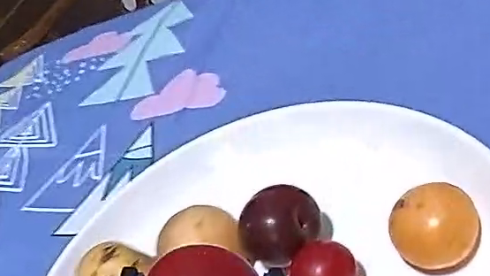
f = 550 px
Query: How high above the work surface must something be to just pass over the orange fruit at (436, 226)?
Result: roughly 3.8 centimeters
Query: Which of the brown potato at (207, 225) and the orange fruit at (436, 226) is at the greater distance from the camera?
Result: the brown potato
